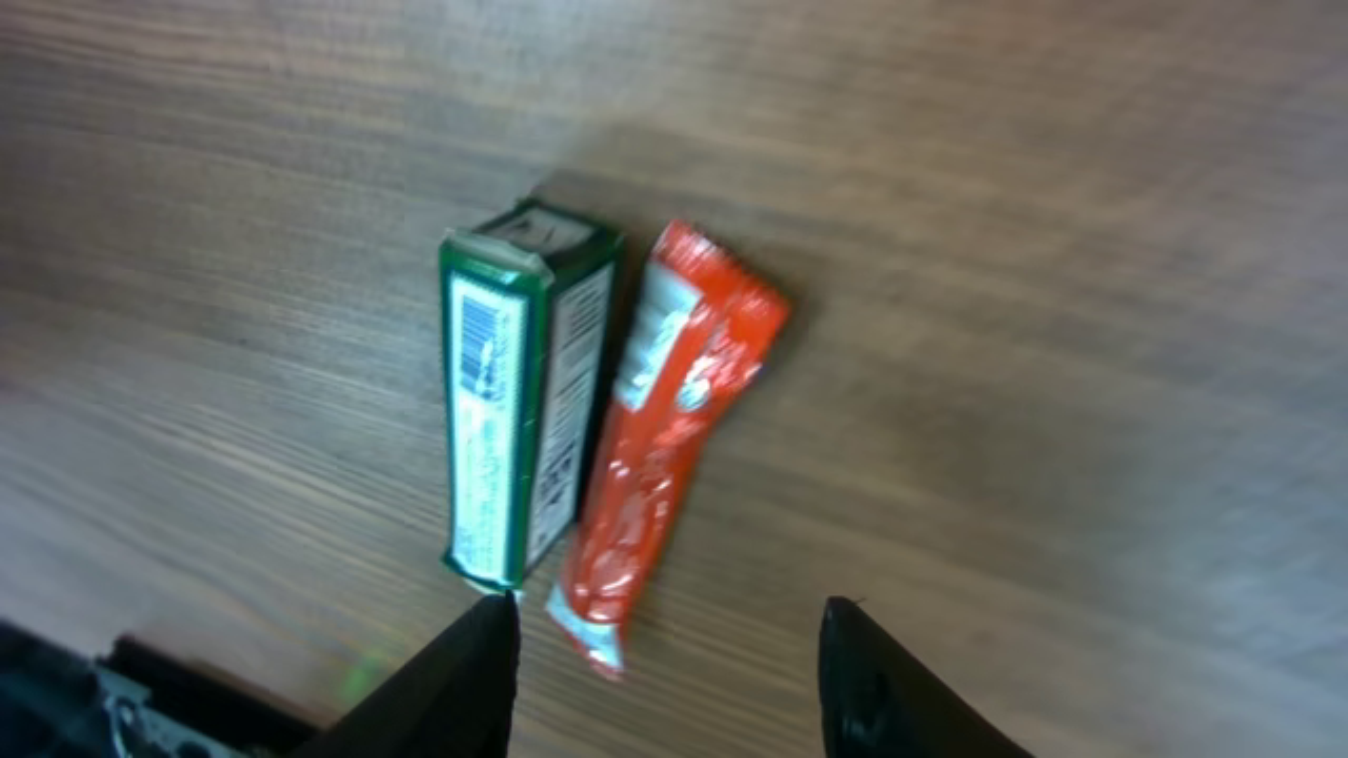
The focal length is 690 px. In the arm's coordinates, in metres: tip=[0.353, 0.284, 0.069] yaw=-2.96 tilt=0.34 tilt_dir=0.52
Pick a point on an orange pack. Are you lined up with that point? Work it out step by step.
Orange pack: at (708, 312)
Going straight down, the gripper lands at: (778, 359)
Error right in the picture ≈ -0.015 m
Error up in the picture ≈ 0.015 m
Picture right, in the arm's axes = (cos(yaw), sin(yaw)) = (cos(-2.96), sin(-2.96)) = (-0.984, -0.181)
Picture up, in the arm's axes = (-sin(yaw), cos(yaw)) = (0.181, -0.984)
Move = error right · picture right + error up · picture up = -0.015 · (-0.984, -0.181) + 0.015 · (0.181, -0.984) = (0.017, -0.012) m
Target = tip + move = (0.353, 0.284) + (0.017, -0.012) = (0.370, 0.272) m
Distance to move = √(0.017² + (-0.012)²) = 0.021 m
Lined up (within 0.02 m)? 0.021 ≥ 0.02, so no
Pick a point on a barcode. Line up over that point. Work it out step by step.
Barcode: at (670, 295)
Going straight down, the gripper lands at: (778, 359)
Error right in the picture ≈ -0.023 m
Error up in the picture ≈ 0.016 m
Picture right, in the arm's axes = (cos(yaw), sin(yaw)) = (cos(-2.96), sin(-2.96)) = (-0.984, -0.181)
Picture up, in the arm's axes = (-sin(yaw), cos(yaw)) = (0.181, -0.984)
Move = error right · picture right + error up · picture up = -0.023 · (-0.984, -0.181) + 0.016 · (0.181, -0.984) = (0.026, -0.012) m
Target = tip + move = (0.353, 0.284) + (0.026, -0.012) = (0.379, 0.272) m
Distance to move = √(0.026² + (-0.012)²) = 0.029 m
Lined up already (within 0.02 m)? 0.029 ≥ 0.02, so no
